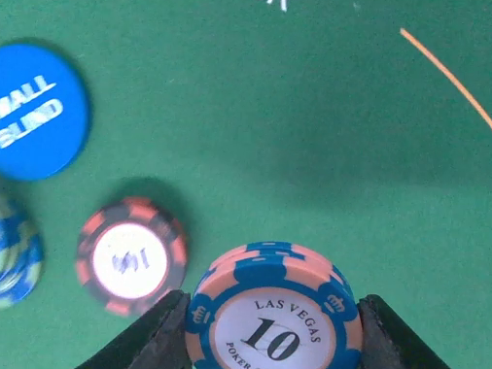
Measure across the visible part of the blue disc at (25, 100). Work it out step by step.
Actual size: about 4.8 cm
Edge pixels: (25, 45), (25, 180)
Size in pixels = 180 - 45 = 135 px
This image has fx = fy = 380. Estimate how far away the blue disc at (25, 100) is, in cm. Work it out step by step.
Distance from the camera = focal length * actual size / size in pixels = 380 * 4.8 / 135 = 13.5 cm
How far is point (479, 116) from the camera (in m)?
0.13
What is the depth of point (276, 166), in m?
0.13
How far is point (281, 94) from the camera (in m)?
0.13
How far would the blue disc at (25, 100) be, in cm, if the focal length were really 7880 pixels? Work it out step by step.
Distance from the camera = focal length * actual size / size in pixels = 7880 * 4.8 / 135 = 280.2 cm
